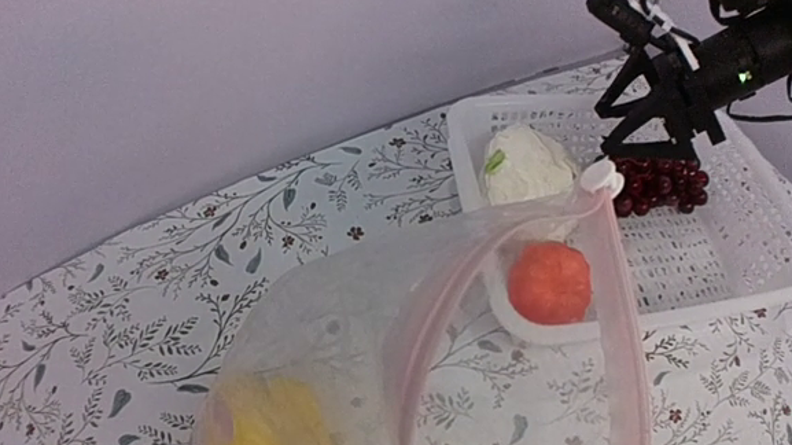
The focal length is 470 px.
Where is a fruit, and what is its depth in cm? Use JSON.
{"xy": [548, 282], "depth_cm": 36.3}
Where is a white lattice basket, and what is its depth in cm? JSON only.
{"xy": [743, 254], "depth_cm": 41.6}
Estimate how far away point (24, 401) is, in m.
0.36
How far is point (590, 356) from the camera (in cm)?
38.7
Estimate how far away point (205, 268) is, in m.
0.46
